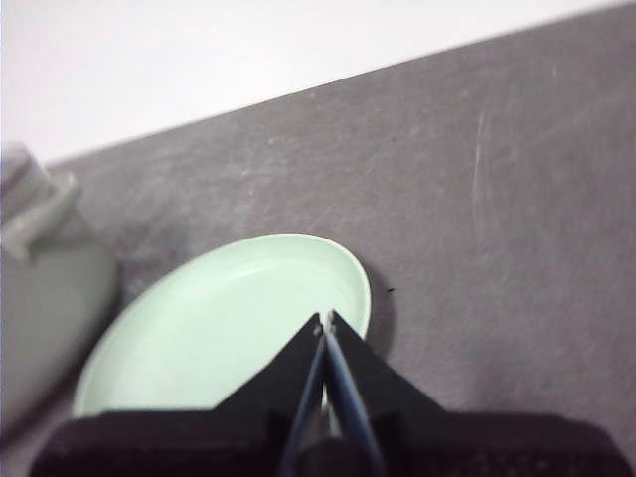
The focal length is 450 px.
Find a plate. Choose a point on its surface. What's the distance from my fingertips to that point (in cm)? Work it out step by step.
Where the fingertips would meet: at (325, 323), depth ≈ 13.4 cm
Plate: at (215, 320), depth ≈ 33.6 cm
Ahead = object depth − fingertip depth = 33.6 − 13.4 = 20.2 cm
Right of the fingertips ≈ -8.3 cm
Down from the fingertips ≈ 3.7 cm
Total distance = √(ahead² + right² + down²) = √(20.2² + (-8.3)² + 3.7²) = 22.1 cm
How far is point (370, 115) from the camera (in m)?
0.579
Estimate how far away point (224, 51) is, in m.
0.751
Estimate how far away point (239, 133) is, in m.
0.692
